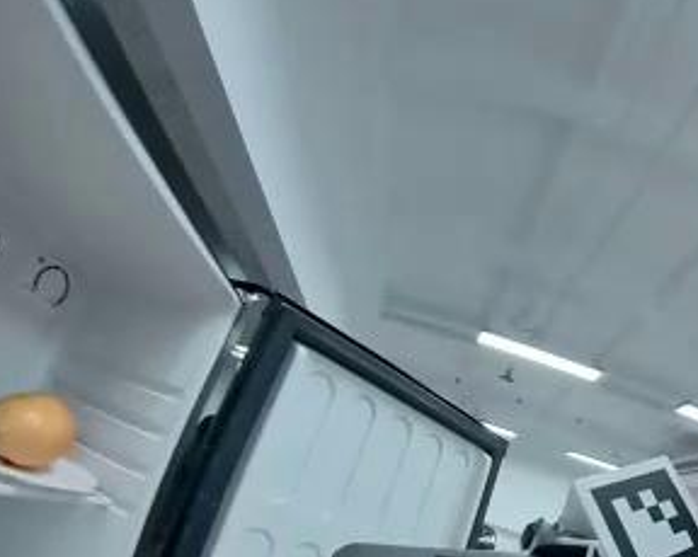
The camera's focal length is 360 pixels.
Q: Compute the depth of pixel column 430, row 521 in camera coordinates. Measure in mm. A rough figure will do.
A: 399
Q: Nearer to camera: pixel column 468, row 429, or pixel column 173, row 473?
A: pixel column 173, row 473
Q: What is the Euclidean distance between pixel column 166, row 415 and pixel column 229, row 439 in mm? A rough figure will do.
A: 72
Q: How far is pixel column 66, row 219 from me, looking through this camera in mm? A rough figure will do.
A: 333
